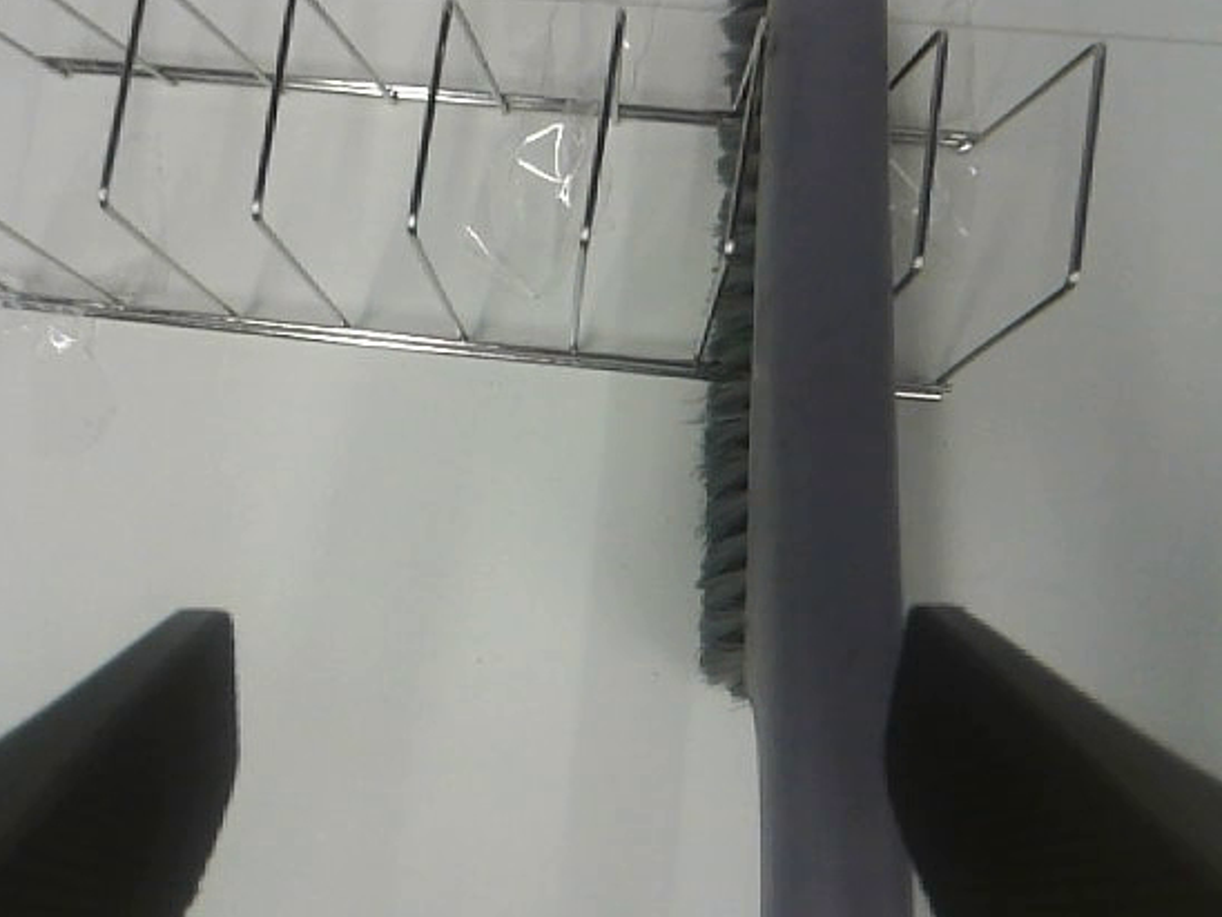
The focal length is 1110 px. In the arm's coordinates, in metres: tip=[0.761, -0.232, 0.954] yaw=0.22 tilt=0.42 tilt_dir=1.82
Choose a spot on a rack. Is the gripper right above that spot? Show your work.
Rack: at (63, 300)
Where the gripper would land: (553, 532)
Error right in the image ≈ -0.165 m
Error up in the image ≈ 0.077 m
Image right, in the arm's axes = (cos(yaw), sin(yaw)) = (cos(0.22), sin(0.22)) = (0.976, 0.218)
Image up, in the arm's axes = (-sin(yaw), cos(yaw)) = (-0.218, 0.976)
Move = error right * image right + error up * image up = -0.165 * (0.976, 0.218) + 0.077 * (-0.218, 0.976) = (-0.178, 0.039) m
Target = tip + move = (0.761, -0.232) + (-0.178, 0.039) = (0.583, -0.193) m
Distance to move = sqrt((-0.178)^2 + 0.039^2) = 0.182 m
Lined up (within 0.02 m)? 0.182 >= 0.02, so no
